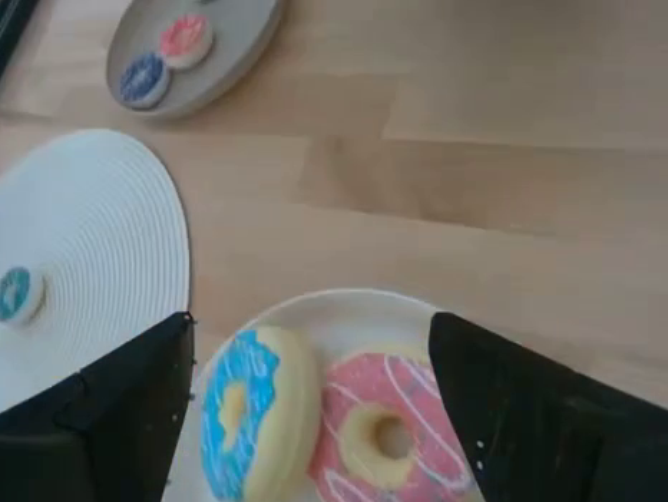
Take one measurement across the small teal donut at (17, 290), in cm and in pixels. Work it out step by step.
Actual span ≈ 4.5 cm
Edge pixels: (3, 322), (29, 271)
Apparent span = √((29 - 3)² + (322 - 271)²) = 57 px
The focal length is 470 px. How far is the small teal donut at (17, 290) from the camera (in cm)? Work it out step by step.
Distance from the camera = focal length · actual span / apparent span = 470 · 4.5 / 57 = 37.1 cm
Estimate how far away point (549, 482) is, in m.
0.070
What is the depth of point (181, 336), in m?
0.089
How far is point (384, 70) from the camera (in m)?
0.296
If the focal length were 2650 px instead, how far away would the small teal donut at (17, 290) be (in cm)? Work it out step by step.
Distance from the camera = focal length · actual span / apparent span = 2650 · 4.5 / 57 = 209.2 cm
